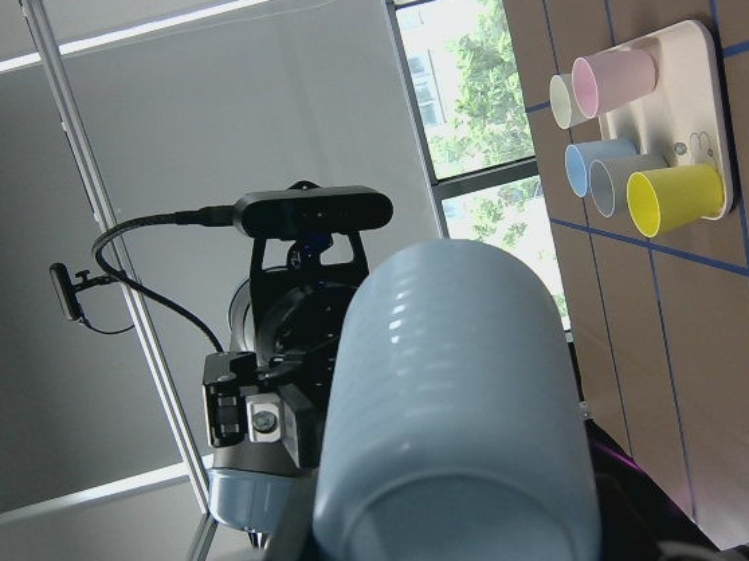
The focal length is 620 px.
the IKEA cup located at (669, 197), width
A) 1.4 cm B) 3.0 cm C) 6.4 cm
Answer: C) 6.4 cm
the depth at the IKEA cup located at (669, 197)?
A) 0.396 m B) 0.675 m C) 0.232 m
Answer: B) 0.675 m
